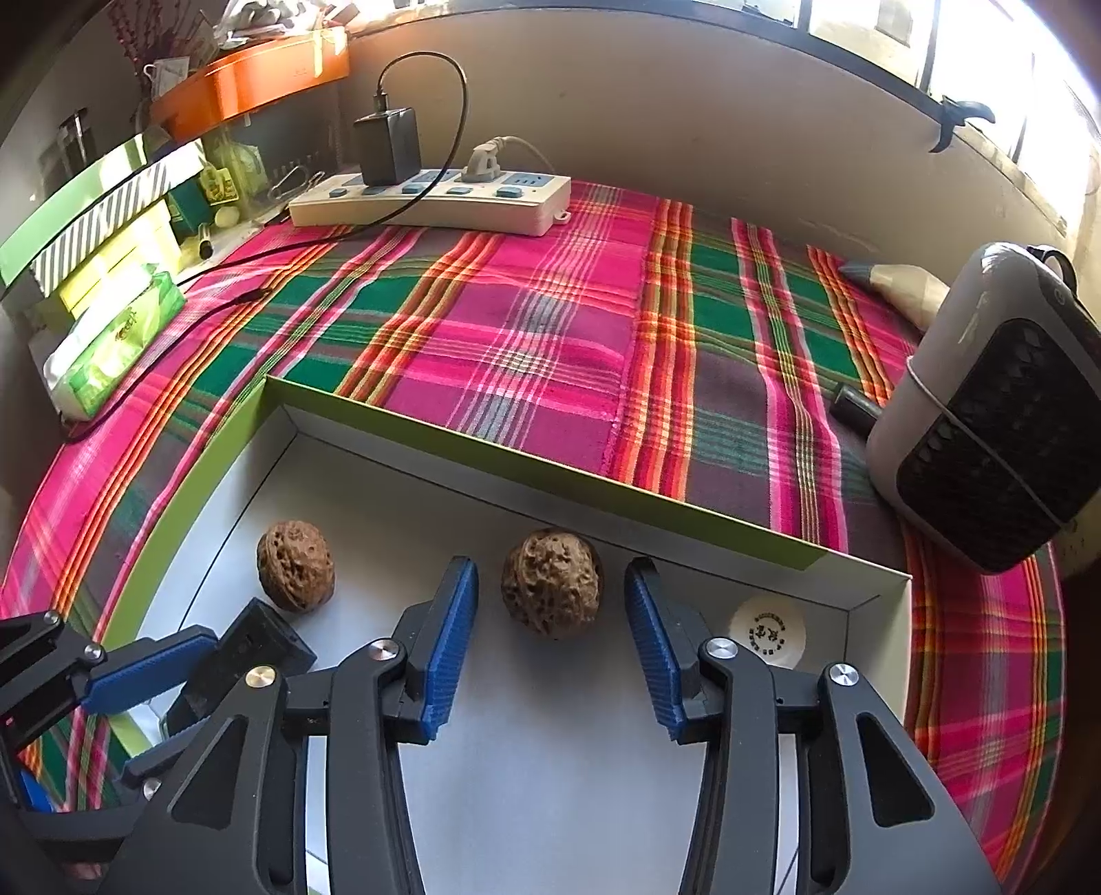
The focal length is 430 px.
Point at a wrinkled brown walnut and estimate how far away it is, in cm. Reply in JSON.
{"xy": [552, 582], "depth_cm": 10.5}
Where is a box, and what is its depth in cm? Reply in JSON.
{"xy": [552, 778], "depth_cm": 9.8}
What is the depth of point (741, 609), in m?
0.11
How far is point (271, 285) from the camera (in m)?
0.24
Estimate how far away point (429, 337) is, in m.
0.20
